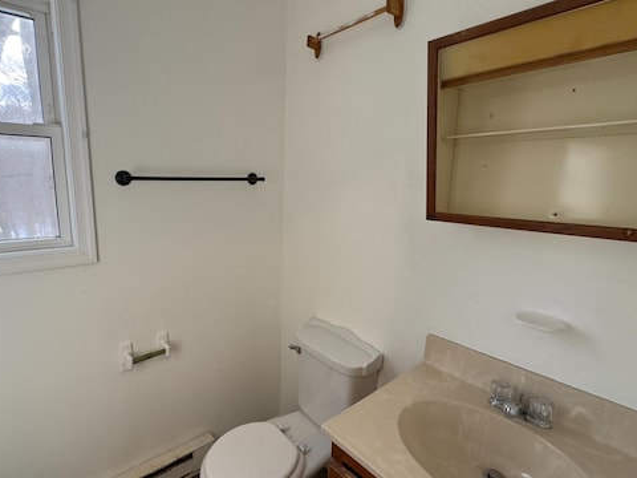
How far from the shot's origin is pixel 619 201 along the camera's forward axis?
912 millimetres

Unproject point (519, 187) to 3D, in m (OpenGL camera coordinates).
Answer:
(0.57, 0.15, -1.05)

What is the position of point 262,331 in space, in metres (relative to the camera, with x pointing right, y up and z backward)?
(-0.33, -0.51, -1.84)

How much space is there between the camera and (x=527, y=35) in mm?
882

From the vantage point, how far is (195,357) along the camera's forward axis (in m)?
1.59

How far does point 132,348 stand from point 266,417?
0.96m

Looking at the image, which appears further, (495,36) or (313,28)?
(313,28)

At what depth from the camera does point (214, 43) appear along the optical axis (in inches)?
56.7

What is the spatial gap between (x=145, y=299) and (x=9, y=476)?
31.4 inches

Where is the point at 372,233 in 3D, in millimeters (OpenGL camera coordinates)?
(205, 25, -1402)

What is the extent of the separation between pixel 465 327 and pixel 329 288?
0.62m

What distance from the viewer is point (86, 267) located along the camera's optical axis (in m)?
1.21

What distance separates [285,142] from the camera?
1753 millimetres

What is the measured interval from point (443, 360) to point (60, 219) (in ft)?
4.95

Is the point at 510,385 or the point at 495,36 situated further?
the point at 510,385

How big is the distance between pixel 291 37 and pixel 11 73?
47.2 inches

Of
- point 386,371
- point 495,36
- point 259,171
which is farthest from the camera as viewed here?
point 259,171

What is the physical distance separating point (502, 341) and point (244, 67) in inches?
59.9

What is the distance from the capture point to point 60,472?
1.25 metres

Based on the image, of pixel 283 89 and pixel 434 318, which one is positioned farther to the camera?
pixel 283 89

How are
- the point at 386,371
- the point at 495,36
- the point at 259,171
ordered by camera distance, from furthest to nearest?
the point at 259,171, the point at 386,371, the point at 495,36

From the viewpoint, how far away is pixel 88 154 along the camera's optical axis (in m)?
1.16

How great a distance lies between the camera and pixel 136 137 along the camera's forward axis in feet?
4.16
